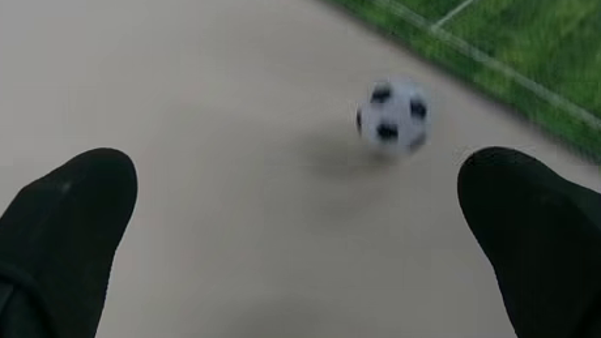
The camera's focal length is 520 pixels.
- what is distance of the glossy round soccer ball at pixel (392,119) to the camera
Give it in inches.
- about 6.3 inches
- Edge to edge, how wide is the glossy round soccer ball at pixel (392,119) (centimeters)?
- about 2.3 centimeters
